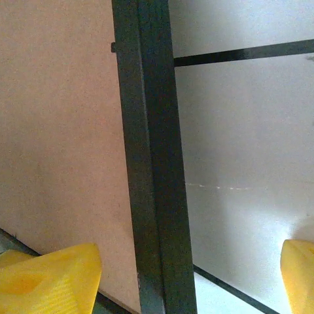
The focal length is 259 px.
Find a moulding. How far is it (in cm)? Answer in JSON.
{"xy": [151, 164], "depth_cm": 8.6}
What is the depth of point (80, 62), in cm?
11.9
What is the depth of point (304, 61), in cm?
8.0
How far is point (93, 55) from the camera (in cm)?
11.2
